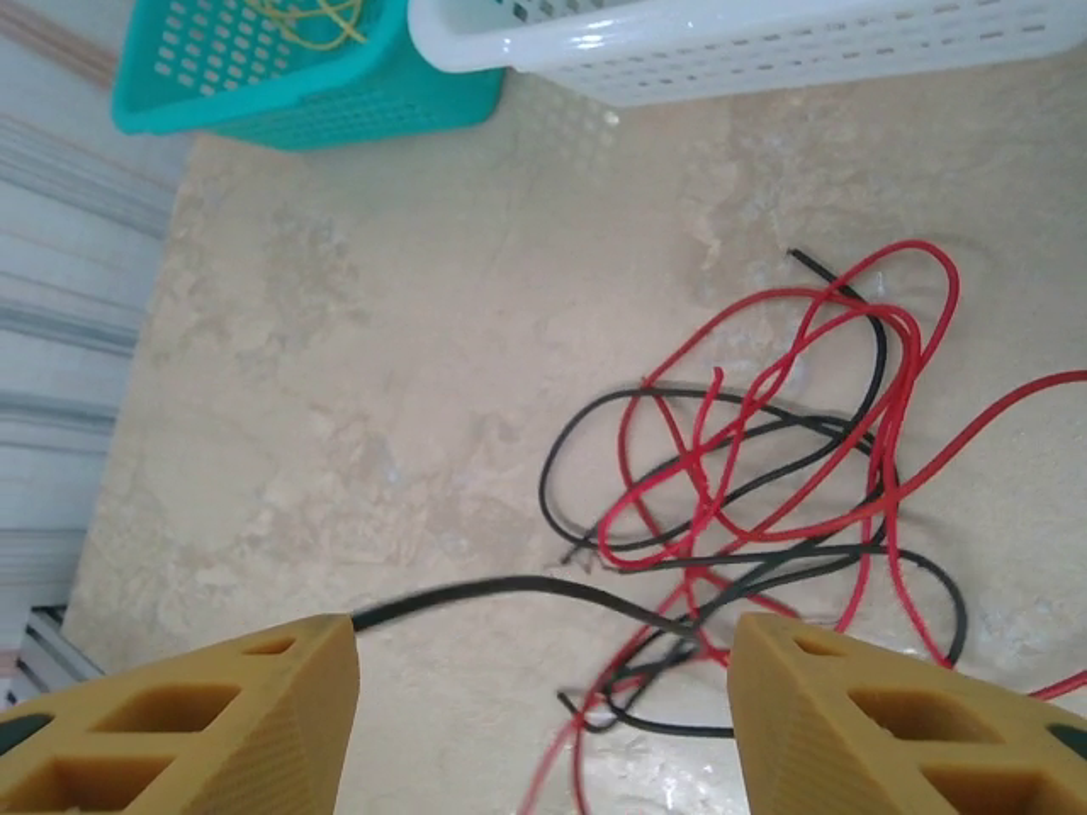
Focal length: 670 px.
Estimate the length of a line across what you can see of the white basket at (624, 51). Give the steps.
True size ≈ 22.5 cm
Opposite edges: (423, 53), (1050, 53)
Apparent size = 1050 − 423 = 627 px
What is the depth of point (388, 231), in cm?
41.3
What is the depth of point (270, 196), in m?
0.49
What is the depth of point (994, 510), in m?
0.22
